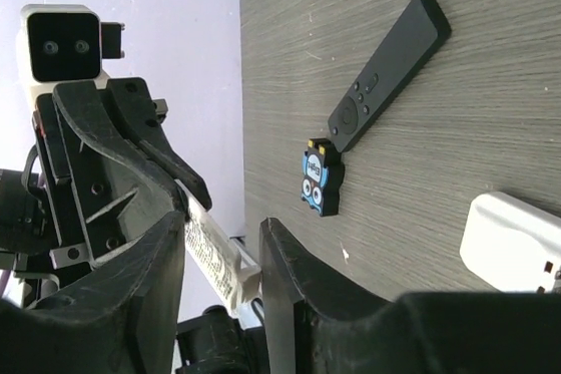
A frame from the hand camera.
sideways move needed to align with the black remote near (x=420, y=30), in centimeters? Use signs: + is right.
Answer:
12.7
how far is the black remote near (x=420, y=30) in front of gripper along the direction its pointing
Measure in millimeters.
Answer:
171
